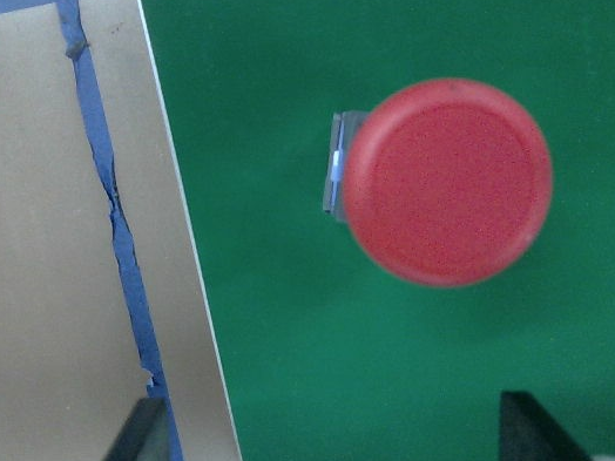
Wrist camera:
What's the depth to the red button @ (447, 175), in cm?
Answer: approximately 12.5 cm
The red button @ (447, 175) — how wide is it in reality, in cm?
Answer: approximately 4.9 cm
